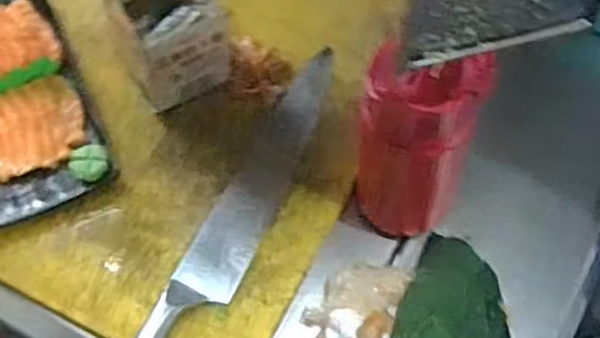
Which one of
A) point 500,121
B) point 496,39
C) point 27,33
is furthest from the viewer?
point 500,121

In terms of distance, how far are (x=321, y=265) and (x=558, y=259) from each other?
0.18 meters

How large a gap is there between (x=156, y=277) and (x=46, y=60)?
0.20 meters

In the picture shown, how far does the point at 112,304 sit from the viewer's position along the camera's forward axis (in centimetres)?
53.3

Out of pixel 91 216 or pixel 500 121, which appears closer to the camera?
pixel 91 216

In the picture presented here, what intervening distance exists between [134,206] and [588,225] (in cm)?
35.2

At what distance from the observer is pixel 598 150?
0.68 m

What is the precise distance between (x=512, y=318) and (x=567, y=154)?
7.55 inches

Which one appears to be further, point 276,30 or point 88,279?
point 276,30

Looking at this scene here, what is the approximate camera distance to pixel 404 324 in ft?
1.71

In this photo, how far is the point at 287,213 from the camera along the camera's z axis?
0.57 metres

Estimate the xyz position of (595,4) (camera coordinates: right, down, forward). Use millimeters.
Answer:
(148, -81, 385)

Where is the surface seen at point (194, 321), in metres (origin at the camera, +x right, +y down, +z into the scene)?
(-0.078, 0.113, 0.523)

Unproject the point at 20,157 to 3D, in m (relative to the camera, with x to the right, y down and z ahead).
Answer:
(-0.215, -0.008, 0.551)

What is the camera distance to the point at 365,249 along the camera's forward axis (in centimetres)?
58.0

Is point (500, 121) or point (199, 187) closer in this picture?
point (199, 187)

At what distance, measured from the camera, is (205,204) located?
56.8cm

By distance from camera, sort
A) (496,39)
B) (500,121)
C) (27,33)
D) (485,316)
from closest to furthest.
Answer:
(496,39) < (485,316) < (27,33) < (500,121)

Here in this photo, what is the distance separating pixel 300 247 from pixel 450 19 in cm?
24.4

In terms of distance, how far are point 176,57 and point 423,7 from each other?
0.25 m

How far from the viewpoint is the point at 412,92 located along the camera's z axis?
0.44 m

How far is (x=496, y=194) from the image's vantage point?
1.926 ft

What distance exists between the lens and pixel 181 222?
56.2 cm
